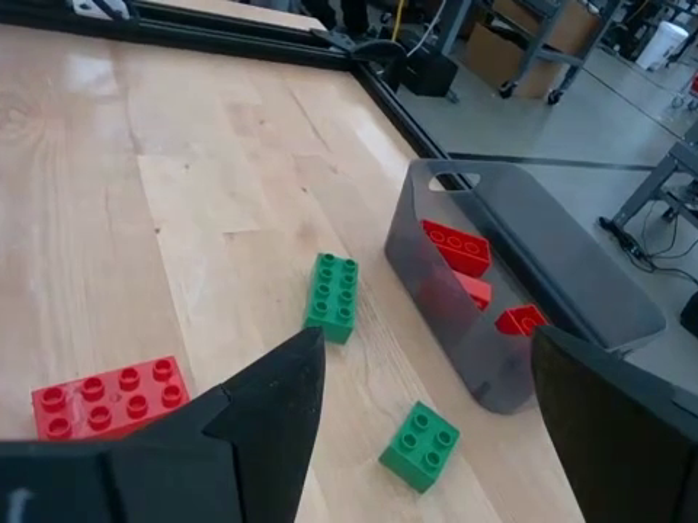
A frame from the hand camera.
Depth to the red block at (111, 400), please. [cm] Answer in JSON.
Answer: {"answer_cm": 23}
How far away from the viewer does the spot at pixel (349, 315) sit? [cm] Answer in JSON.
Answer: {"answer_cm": 31}
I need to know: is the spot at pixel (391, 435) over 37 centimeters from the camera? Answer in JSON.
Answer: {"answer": false}
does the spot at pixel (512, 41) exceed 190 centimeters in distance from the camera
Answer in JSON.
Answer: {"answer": true}
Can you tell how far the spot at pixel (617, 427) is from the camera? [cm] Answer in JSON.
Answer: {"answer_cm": 7}
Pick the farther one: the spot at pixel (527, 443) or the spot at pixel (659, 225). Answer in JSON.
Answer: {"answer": "spot at pixel (659, 225)"}
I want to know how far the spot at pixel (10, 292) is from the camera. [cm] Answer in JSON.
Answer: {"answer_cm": 28}
